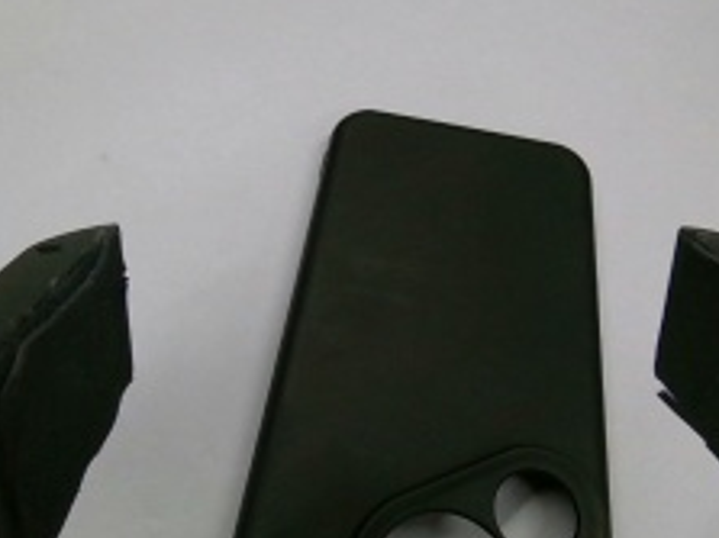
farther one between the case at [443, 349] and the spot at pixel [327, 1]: The spot at pixel [327, 1].
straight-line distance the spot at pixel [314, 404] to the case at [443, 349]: 3.4 centimeters.
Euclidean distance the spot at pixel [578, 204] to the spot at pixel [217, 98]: 11.6 centimeters.
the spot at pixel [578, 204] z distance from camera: 19.9 centimeters.
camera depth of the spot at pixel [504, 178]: 20.1 centimeters.
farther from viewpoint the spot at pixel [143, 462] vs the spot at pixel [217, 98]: The spot at pixel [217, 98].
